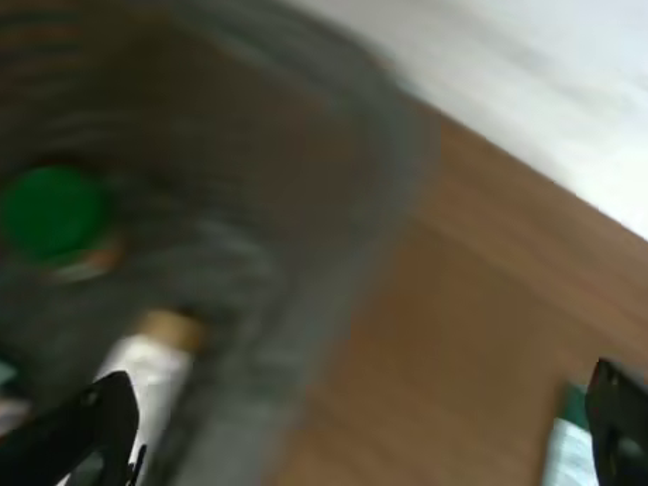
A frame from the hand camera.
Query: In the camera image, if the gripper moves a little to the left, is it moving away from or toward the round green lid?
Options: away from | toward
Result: toward
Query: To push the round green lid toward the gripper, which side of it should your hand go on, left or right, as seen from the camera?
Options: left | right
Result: left
